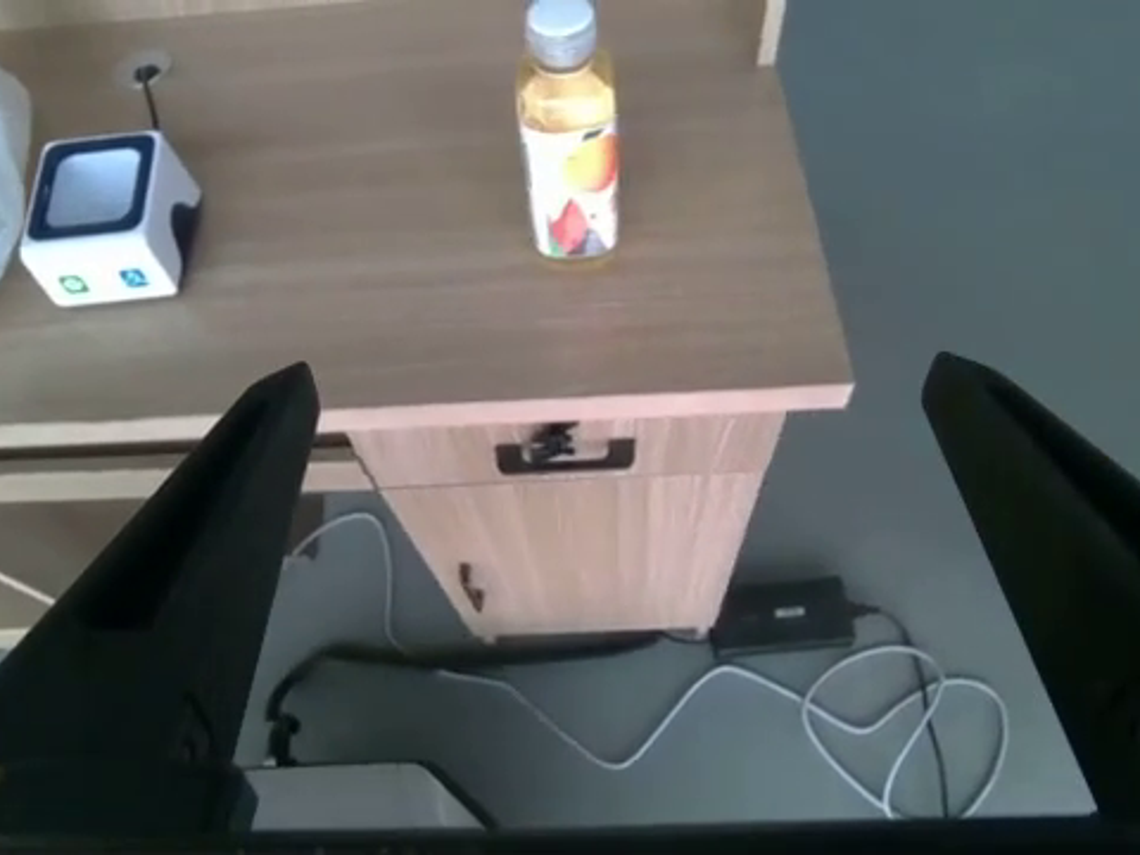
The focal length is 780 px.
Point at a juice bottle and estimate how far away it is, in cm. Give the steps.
Position in the image: (566, 138)
Edges: (522, 132), (617, 126)
Size in the image = √((617 − 522)² + (132 − 126)²) = 95 px
Actual size ≈ 5.9 cm
Depth = focal length × actual size ÷ size in the image = 780 × 5.9 ÷ 95 = 48.4 cm
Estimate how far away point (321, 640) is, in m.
1.156
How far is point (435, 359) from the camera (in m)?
0.541
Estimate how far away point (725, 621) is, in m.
1.149
